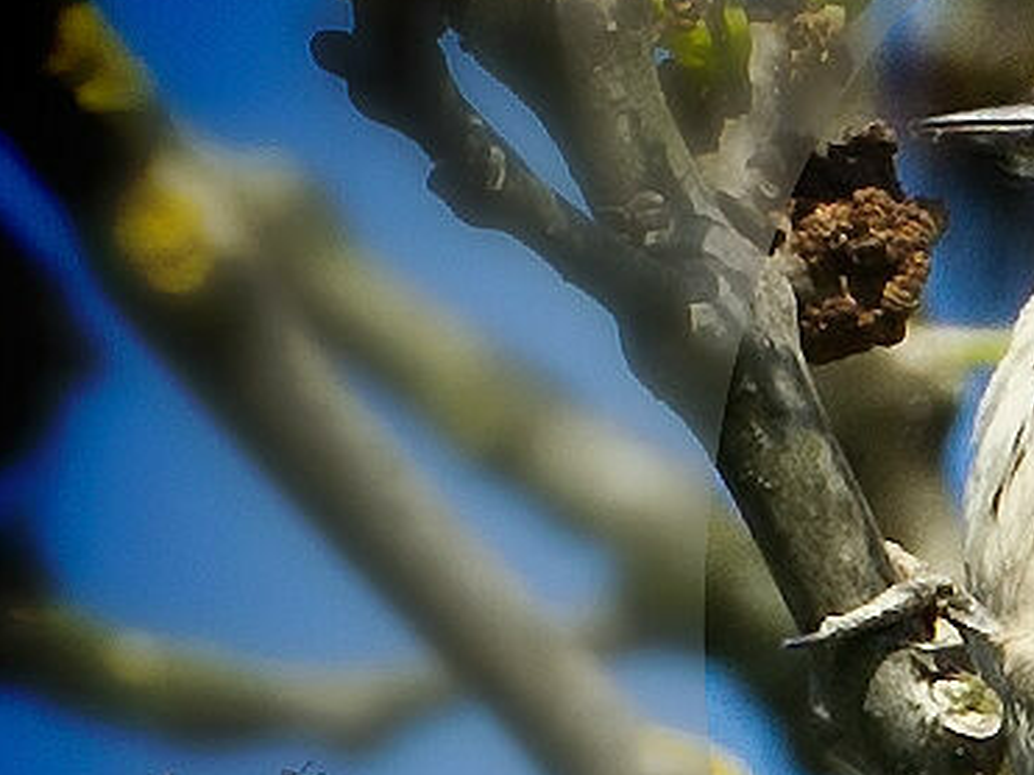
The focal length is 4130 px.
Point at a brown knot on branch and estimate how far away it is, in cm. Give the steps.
Pixel: (857, 246)
Edge pixels: (848, 355), (870, 124)
Apparent span = √((870 − 848)² + (355 − 124)²) = 232 px
Physical span ≈ 2.1 cm
Distance from the camera = focal length × physical span / apparent span = 4130 × 2.1 / 232 = 37.4 cm
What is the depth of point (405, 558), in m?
0.390
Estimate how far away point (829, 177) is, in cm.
36.6
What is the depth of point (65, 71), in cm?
41.9
